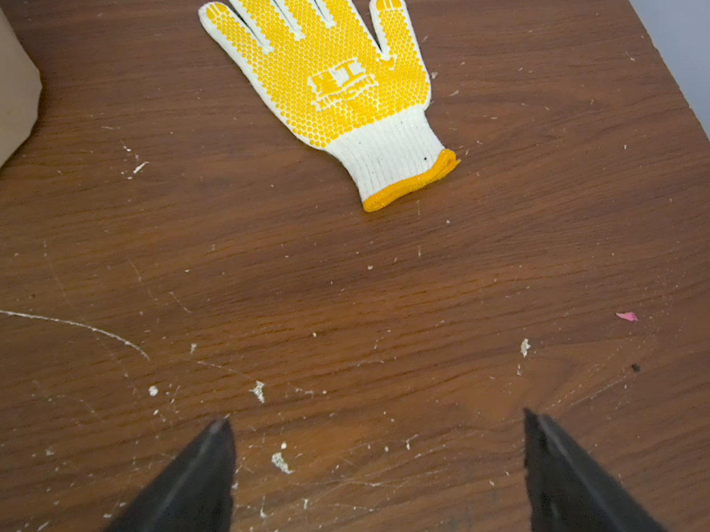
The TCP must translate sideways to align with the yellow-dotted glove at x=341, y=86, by 2 centimeters left.
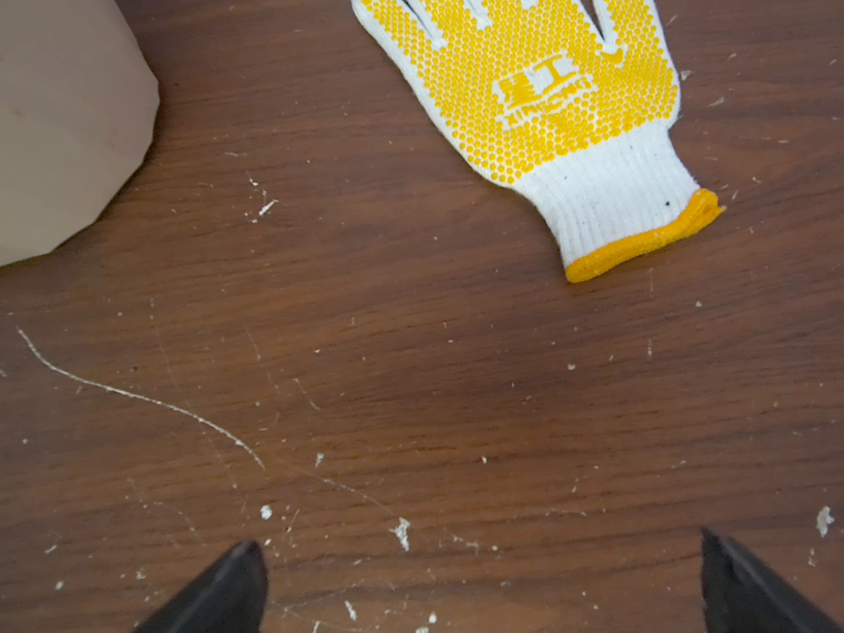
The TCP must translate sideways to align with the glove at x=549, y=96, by 4 centimeters right.
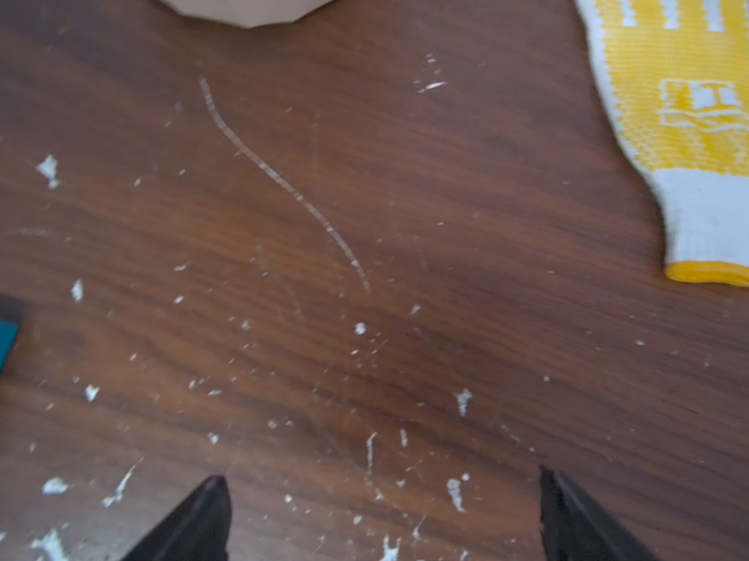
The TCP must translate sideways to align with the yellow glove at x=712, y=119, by 18 centimeters right.
